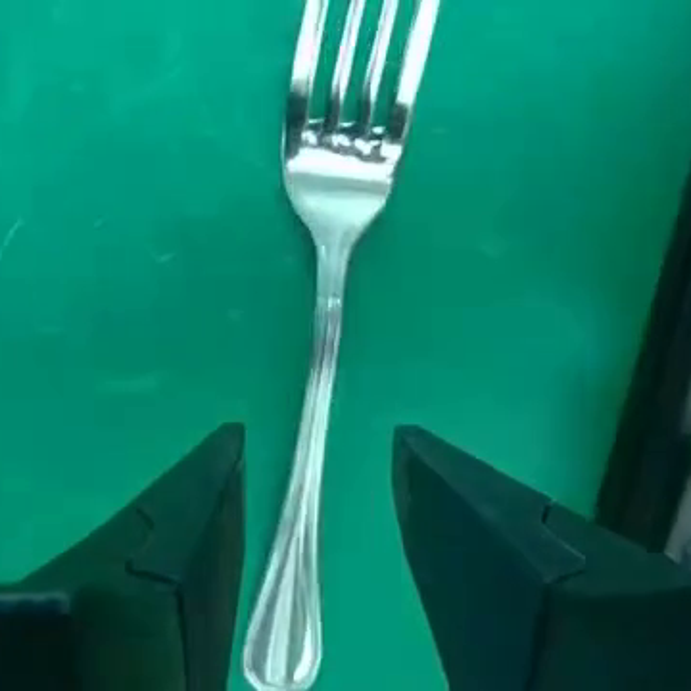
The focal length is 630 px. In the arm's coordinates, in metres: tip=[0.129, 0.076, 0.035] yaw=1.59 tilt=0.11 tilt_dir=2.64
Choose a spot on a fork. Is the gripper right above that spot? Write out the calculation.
Fork: at (329, 288)
Going straight down, the gripper lands at: (312, 379)
Error right in the picture ≈ 0.003 m
Error up in the picture ≈ 0.022 m
Picture right, in the arm's axes = (cos(yaw), sin(yaw)) = (cos(1.59), sin(1.59)) = (-0.019, 1.000)
Picture up, in the arm's axes = (-sin(yaw), cos(yaw)) = (-1.000, -0.019)
Move = error right × picture right + error up × picture up = 0.003 × (-0.019, 1.000) + 0.022 × (-1.000, -0.019) = (-0.022, 0.003) m
Goal = tip + move = (0.129, 0.076) + (-0.022, 0.003) = (0.107, 0.079) m
Distance to move = √((-0.022)² + 0.003²) = 0.022 m
Lined up (within 0.02 m)? 0.022 ≥ 0.02, so no
